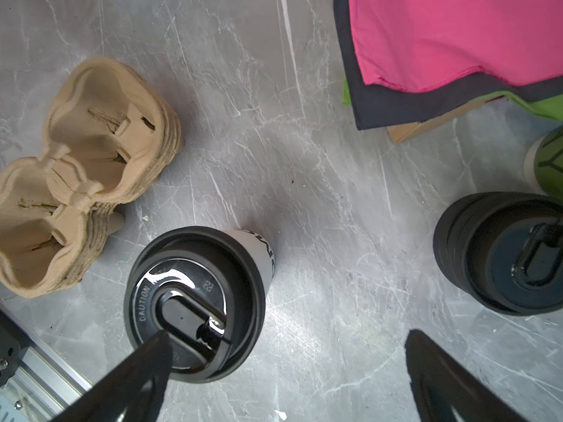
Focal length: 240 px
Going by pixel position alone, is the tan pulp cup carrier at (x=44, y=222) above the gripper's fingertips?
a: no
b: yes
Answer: b
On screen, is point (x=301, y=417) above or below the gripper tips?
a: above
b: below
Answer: b
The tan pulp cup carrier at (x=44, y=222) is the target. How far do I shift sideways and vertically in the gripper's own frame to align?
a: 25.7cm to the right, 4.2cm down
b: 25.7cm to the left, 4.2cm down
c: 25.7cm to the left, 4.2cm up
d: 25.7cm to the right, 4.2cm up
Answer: b
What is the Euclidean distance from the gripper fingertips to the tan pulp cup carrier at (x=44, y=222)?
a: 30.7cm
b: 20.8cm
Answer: a
